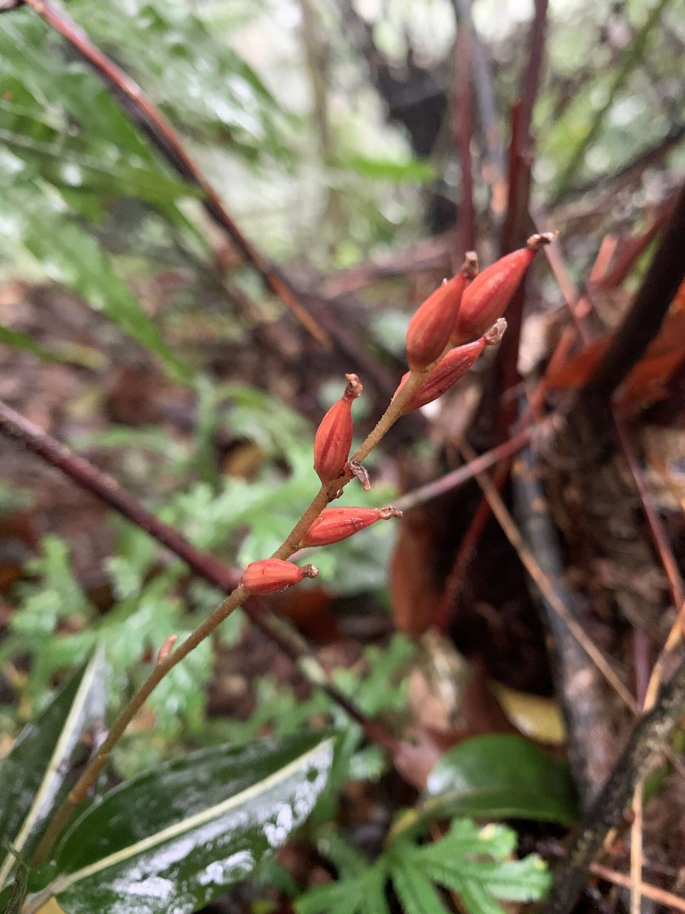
(1) Checking: how far is the red seed capsule at x=438, y=317 from my camera right now?
[A] 6.0 centimetres [B] 3.1 centimetres [C] 1.6 centimetres
Solution: A
(2) What's the distance to the yellow fallen leaf at x=531, y=714 from the camera position?
[A] 25.6 centimetres [B] 13.4 centimetres [C] 3.6 centimetres [D] 7.0 centimetres
Solution: B
(3) delta depth the spot at x=514, y=580 vs the orchid fruit cluster at x=425, y=380?
[A] 20.4 centimetres [B] 33.7 centimetres [C] 12.4 centimetres [D] 7.5 centimetres
Solution: D
(4) Any idea how far the spot at x=237, y=702 is from the orchid fruit cluster at x=425, y=380?
[A] 13.3 centimetres [B] 27.2 centimetres [C] 9.3 centimetres [D] 19.1 centimetres
Solution: A
(5) Which object lies further away from the lens, the glossy leaf at x=501, y=781 or the brown dead leaf at x=414, y=576?
[A] the glossy leaf [B] the brown dead leaf
Solution: B
(6) Q: distance between the red seed capsule at x=438, y=317 and the yellow fallen leaf at x=531, y=714?
[A] 15.7 centimetres [B] 23.3 centimetres [C] 7.1 centimetres [D] 10.5 centimetres
Solution: D
(7) Tell me the distance from the viewpoint to the spot at x=484, y=311.
[A] 6.2 centimetres [B] 2.9 centimetres [C] 2.0 centimetres [D] 4.2 centimetres
Solution: A
(8) How far from the glossy leaf at x=501, y=781 is the brown dead leaf at x=414, y=576?
[A] 4.8 centimetres [B] 9.1 centimetres
Solution: A
